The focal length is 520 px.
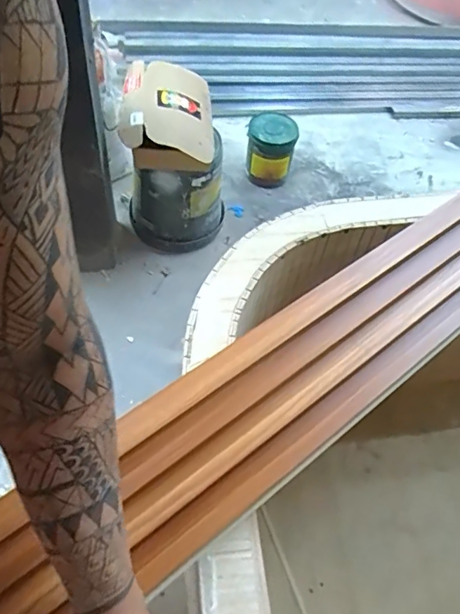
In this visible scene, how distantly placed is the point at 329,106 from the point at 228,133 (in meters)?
0.583

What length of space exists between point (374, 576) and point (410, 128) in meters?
1.710

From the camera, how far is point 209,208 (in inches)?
59.10

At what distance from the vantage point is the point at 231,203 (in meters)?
1.785

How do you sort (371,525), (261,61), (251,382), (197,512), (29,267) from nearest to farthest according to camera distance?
(29,267) → (197,512) → (251,382) → (371,525) → (261,61)

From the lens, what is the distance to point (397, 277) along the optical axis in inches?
28.78

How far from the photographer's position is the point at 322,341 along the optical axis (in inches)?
26.58

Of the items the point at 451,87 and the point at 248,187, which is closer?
the point at 248,187

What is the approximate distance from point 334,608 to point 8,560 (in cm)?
78.3

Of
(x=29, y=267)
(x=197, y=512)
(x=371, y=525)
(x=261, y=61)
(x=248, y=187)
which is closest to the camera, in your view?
(x=29, y=267)

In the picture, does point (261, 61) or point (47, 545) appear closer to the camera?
point (47, 545)

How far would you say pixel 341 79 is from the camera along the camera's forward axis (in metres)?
2.251

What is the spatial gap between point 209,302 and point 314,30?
2.051 meters

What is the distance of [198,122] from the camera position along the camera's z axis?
1326 millimetres

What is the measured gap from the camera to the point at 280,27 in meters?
2.341

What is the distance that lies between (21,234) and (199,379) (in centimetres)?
34.7

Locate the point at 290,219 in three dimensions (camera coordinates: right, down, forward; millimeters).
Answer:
(93, -134, 788)

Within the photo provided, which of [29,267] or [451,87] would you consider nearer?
[29,267]

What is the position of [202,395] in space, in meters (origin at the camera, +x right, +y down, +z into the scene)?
(-0.031, 0.101, 0.602)

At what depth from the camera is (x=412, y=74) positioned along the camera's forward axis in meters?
2.256

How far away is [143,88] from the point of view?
1344 mm

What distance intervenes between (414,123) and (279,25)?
76.9 centimetres

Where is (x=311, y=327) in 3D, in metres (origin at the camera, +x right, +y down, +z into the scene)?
(0.107, 0.027, 0.677)
